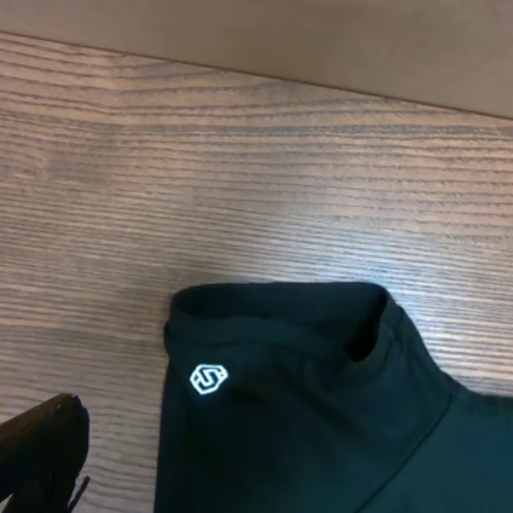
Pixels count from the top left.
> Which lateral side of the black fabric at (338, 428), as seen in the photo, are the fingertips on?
Left
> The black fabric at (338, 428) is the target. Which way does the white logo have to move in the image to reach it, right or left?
Right
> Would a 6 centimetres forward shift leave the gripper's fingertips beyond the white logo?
No
